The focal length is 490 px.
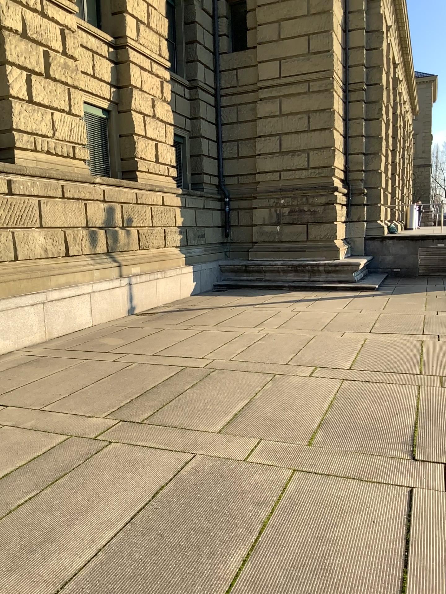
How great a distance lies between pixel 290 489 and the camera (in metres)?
3.06

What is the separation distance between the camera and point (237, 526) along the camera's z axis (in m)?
2.69

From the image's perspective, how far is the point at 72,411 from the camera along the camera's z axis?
4.45m

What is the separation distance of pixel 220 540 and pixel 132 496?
28.4 inches

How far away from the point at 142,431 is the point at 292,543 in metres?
1.81

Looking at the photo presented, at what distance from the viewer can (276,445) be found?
12.1ft

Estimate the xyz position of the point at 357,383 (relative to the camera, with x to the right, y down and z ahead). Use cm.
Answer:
(136, 93, 493)

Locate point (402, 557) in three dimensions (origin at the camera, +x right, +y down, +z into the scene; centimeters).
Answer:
(88, 130, 240)

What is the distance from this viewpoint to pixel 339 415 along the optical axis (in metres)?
4.19

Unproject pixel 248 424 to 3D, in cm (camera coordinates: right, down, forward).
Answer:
(22, 112, 411)

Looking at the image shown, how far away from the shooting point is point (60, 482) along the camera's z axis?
3250mm

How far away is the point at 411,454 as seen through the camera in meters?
3.42

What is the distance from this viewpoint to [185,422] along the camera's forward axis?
4199 mm

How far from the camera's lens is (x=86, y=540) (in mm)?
2629

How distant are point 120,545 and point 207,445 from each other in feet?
4.11
